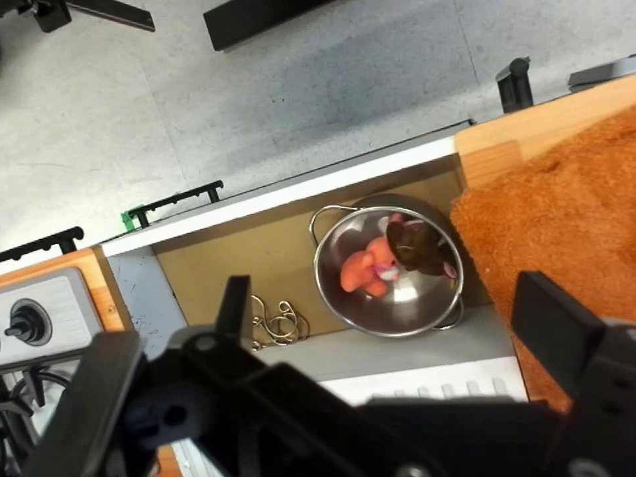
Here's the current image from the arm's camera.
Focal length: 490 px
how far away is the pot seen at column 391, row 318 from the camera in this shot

434 mm

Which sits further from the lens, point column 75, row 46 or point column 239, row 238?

Point column 75, row 46

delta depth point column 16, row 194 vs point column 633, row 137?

916 mm

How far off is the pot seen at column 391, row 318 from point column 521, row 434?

349 mm

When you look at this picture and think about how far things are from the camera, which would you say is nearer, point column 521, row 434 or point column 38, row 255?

Point column 521, row 434

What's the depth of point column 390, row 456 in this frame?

71 mm

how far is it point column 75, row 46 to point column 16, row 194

412 mm

